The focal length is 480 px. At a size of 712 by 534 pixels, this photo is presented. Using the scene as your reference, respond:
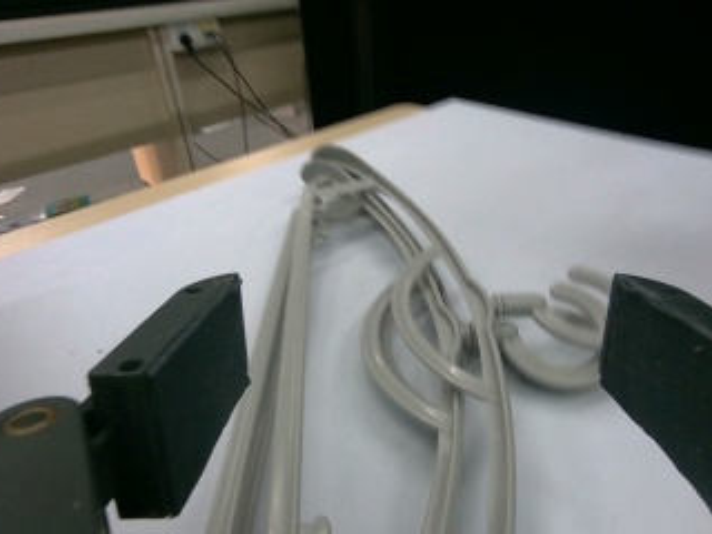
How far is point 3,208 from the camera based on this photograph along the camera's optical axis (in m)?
2.005

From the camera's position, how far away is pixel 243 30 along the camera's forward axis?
1.664 metres

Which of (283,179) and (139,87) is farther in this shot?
(139,87)

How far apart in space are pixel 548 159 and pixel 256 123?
152.8 centimetres

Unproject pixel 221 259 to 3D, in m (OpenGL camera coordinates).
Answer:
(-0.102, 0.006, -0.374)

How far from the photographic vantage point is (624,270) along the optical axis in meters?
0.325

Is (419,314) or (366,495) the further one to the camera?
(419,314)

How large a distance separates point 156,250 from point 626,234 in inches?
14.53

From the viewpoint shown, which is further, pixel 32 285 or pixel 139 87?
pixel 139 87

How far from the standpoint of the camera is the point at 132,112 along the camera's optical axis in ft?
5.062

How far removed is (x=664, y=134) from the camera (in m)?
0.889

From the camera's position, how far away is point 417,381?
0.849 feet

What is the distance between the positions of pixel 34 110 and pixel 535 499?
1.598 meters

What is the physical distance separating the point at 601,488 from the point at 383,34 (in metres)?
1.415

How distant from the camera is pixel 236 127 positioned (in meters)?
1.801

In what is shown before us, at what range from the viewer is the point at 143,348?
7.3 cm

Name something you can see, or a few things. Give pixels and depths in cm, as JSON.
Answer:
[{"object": "bars", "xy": [294, 368], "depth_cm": 27.2}]

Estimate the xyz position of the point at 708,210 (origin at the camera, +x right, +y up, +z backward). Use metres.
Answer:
(0.292, 0.047, -0.380)
